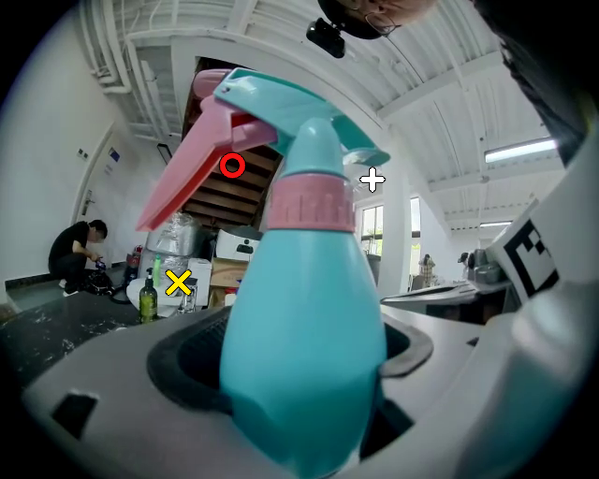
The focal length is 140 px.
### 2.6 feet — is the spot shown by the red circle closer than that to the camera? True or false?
False

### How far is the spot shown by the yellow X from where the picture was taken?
In camera coordinates, the spot shown by the yellow X has a depth of 3.3 feet.

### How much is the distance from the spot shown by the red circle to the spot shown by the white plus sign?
The segment joining the spot shown by the red circle and the spot shown by the white plus sign has a length of 18.9 feet.

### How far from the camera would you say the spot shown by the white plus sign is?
From the lens, the spot shown by the white plus sign is about 17.8 feet away.

